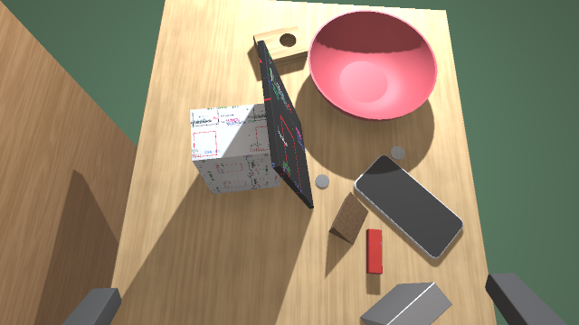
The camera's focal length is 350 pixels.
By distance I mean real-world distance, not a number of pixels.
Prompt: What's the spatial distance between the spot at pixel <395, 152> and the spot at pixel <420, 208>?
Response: 9.3cm

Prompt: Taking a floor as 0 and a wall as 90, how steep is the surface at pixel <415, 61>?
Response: 53°

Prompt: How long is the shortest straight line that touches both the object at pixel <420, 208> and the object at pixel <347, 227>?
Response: 1.0cm

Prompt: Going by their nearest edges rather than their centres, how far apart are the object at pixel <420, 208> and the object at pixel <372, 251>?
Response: 2.2cm

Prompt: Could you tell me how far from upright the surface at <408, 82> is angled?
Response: 50°

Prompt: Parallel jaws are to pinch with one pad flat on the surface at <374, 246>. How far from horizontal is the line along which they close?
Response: 90°

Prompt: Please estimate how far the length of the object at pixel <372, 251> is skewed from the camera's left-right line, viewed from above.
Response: 86°

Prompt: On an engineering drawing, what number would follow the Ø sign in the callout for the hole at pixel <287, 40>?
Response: 2.8cm

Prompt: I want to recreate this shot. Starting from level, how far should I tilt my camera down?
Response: 70°

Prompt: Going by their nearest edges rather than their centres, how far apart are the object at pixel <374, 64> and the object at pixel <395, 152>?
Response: 4.5cm

